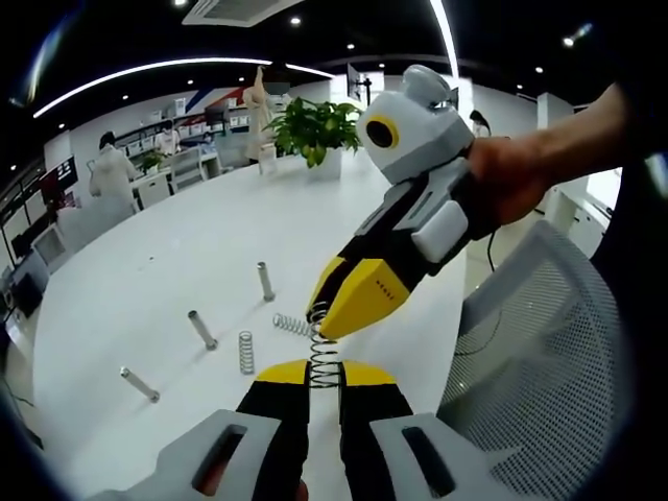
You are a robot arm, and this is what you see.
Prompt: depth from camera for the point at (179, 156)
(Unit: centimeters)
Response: ~213.6 cm

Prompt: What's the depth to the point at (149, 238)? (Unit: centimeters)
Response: ~48.7 cm

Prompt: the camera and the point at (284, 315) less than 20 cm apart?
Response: no

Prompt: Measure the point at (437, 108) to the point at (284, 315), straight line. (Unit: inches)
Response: ~10.7 in

